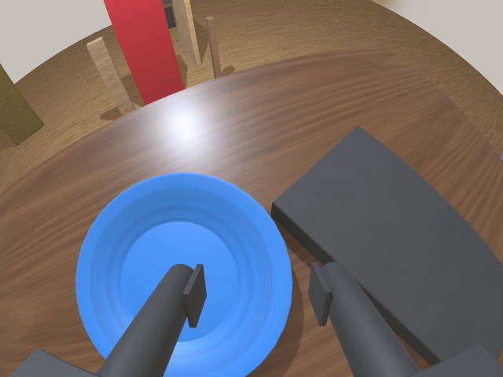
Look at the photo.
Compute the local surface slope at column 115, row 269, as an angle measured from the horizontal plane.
27°
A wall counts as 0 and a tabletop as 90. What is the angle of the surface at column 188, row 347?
63°
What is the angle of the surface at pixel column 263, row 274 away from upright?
66°
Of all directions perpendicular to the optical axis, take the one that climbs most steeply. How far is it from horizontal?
29°
